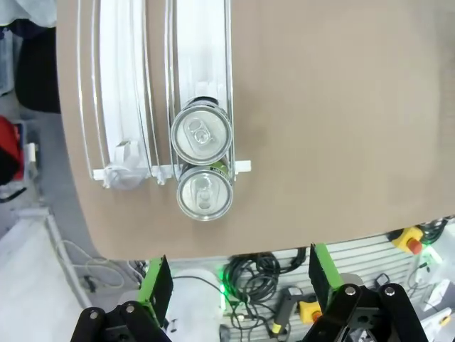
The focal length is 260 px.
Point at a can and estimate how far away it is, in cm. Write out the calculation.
Pixel: (201, 131)
Edge pixels: (180, 156), (224, 111)
Span in pixels = √((224 - 180)² + (156 - 111)²) = 63 px
Physical span ≈ 5.6 cm
Depth = focal length · physical span / span in pixels = 260 · 5.6 / 63 = 23.1 cm
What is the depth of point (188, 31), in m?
0.310
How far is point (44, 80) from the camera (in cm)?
74.2
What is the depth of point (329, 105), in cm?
36.7
